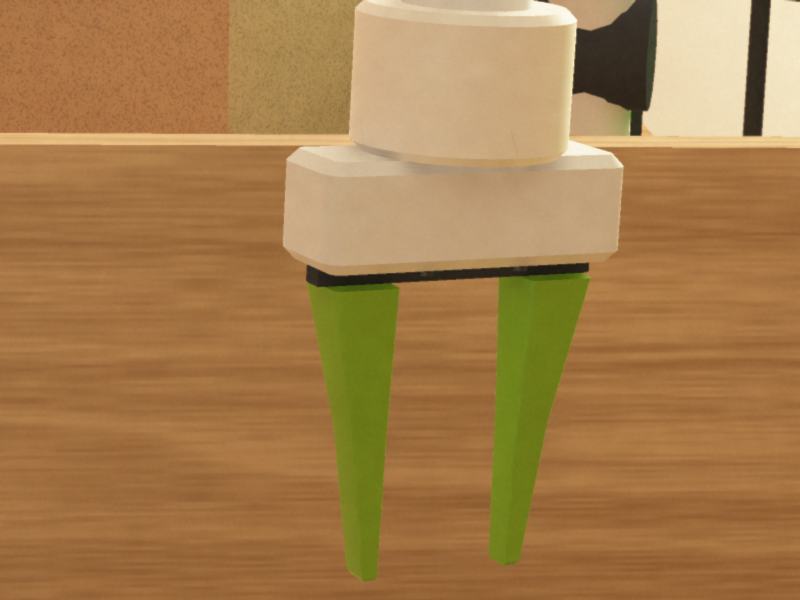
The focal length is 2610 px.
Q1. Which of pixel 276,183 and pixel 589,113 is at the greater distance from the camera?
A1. pixel 589,113

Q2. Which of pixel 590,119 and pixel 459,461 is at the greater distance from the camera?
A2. pixel 590,119

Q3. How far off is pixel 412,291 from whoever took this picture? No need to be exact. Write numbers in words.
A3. forty inches

